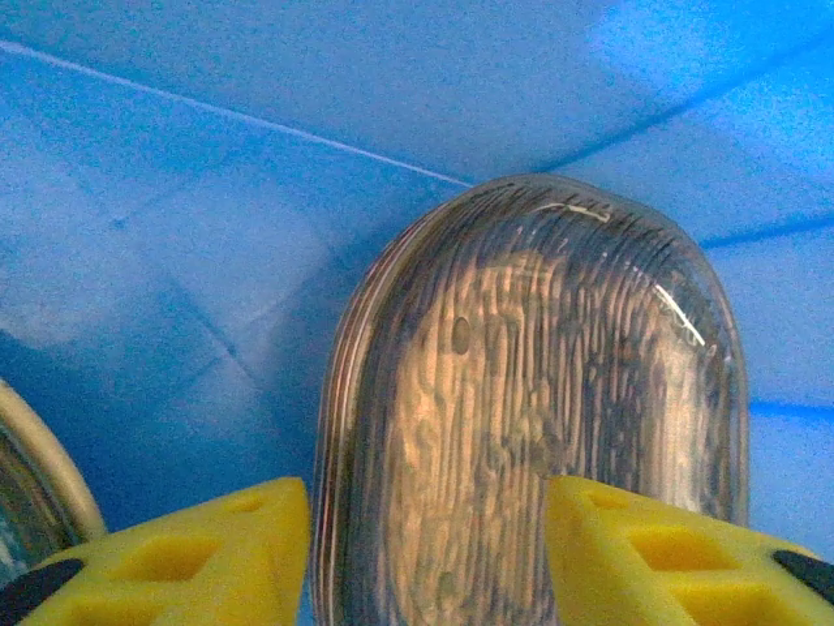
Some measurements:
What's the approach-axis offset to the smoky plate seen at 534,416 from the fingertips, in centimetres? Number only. 4.6
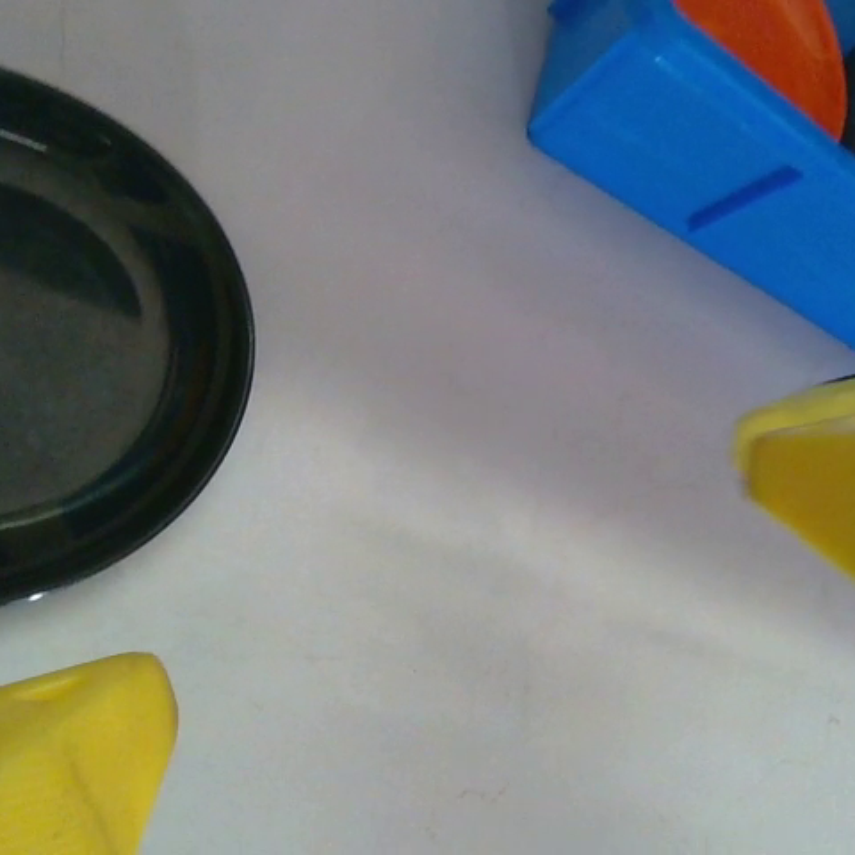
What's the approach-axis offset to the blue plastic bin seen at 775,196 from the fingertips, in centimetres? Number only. 24.4
